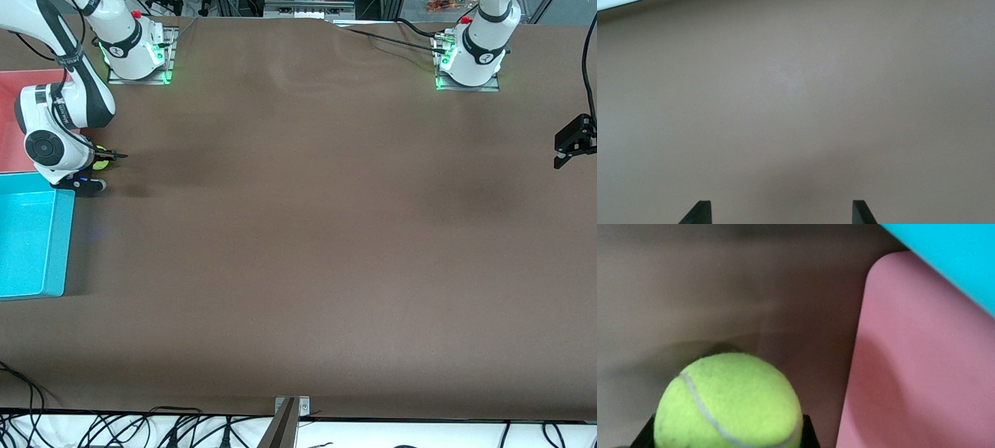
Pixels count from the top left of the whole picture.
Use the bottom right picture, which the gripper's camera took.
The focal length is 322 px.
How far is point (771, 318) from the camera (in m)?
0.15
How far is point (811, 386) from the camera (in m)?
0.18
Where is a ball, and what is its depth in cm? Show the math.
Position in the image: (728, 431)
Opposite edges: (653, 431), (801, 431)
Apparent span = 801 - 653 = 148 px
Actual span ≈ 5.9 cm
Distance from the camera = focal length * actual span / apparent span = 322 * 5.9 / 148 = 12.8 cm
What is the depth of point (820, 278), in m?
0.14
